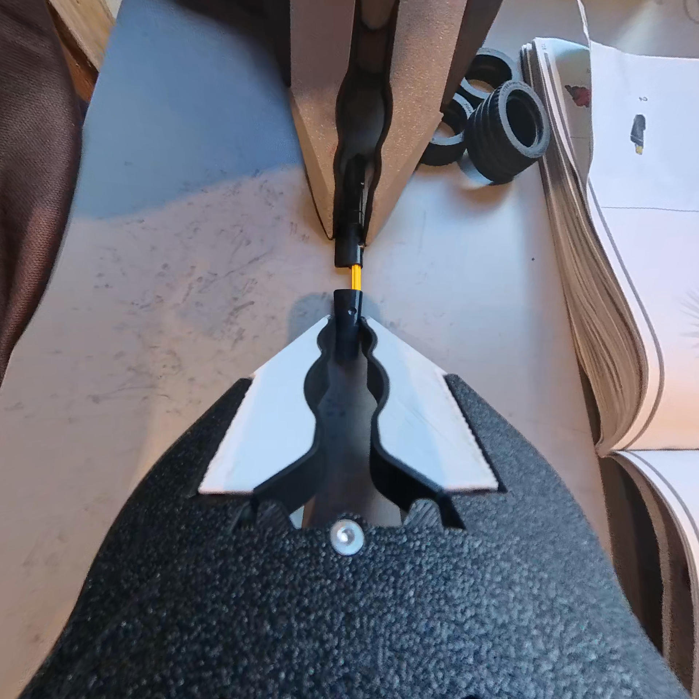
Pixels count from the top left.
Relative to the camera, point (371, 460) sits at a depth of 0.080 m.
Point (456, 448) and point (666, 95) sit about 0.284 m from each other.
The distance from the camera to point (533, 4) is 0.216 m.
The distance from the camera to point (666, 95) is 0.189 m.
